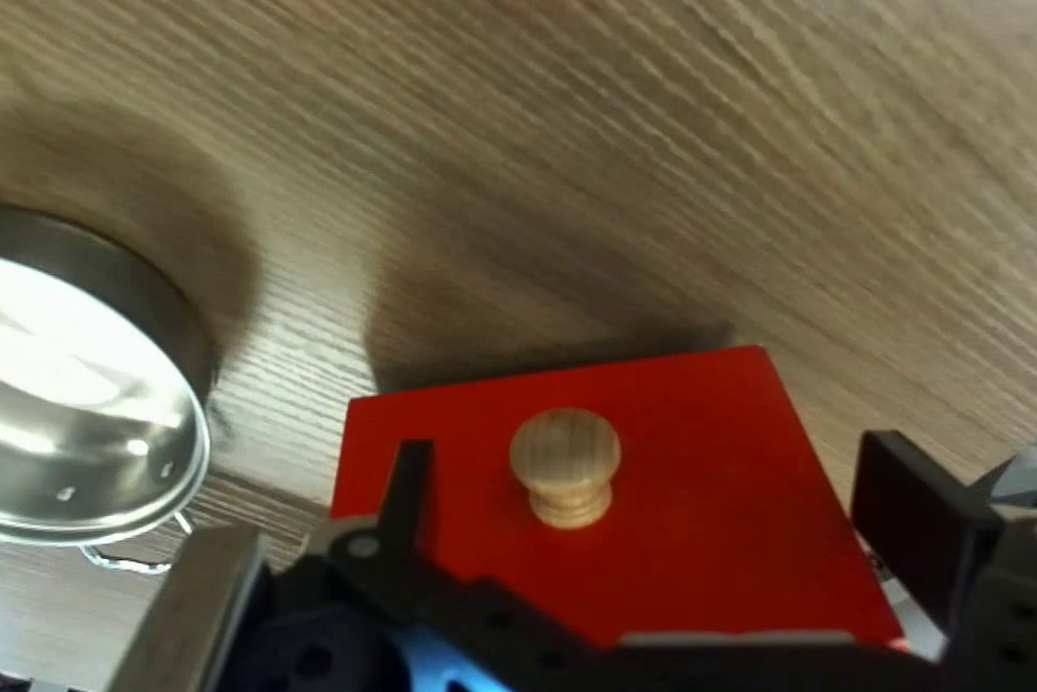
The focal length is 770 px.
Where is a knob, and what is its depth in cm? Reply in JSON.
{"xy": [565, 460], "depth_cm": 16.5}
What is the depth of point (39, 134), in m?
0.182
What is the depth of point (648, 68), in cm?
17.4
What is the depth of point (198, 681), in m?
0.086
